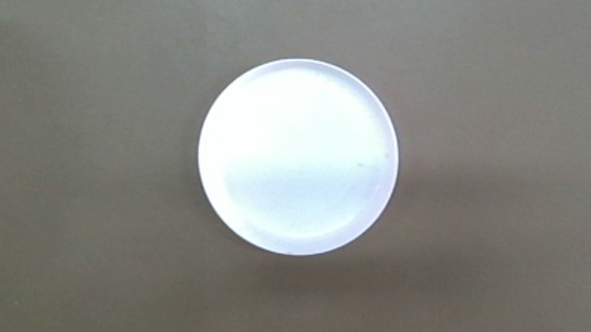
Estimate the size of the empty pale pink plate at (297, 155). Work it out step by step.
Physical span ≈ 18.6 cm
Edges: (228, 87), (369, 228)
Apparent span = √((369 - 228)² + (228 - 87)²) = 199 px
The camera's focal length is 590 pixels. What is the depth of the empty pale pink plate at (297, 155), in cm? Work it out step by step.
Depth = focal length × physical span / apparent span = 590 × 18.6 / 199 = 55.1 cm
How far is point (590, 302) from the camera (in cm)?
60.5
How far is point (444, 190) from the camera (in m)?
0.575
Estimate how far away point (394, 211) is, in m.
0.578
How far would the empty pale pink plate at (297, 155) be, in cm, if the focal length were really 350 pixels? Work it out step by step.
Depth = focal length × physical span / apparent span = 350 × 18.6 / 199 = 32.7 cm
